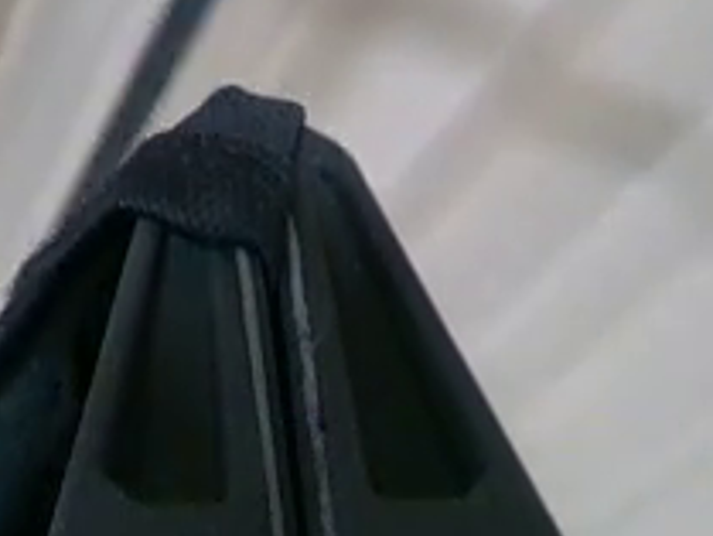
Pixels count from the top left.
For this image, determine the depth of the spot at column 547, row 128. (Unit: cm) 83.7cm.
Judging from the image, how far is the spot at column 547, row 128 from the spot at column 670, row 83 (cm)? 9.0cm.
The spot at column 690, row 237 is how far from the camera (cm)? 87.8cm.
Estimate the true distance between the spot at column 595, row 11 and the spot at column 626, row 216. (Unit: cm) 17.6cm.
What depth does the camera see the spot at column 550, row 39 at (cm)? 78.6cm.
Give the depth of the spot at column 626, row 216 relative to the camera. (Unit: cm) 87.5cm.
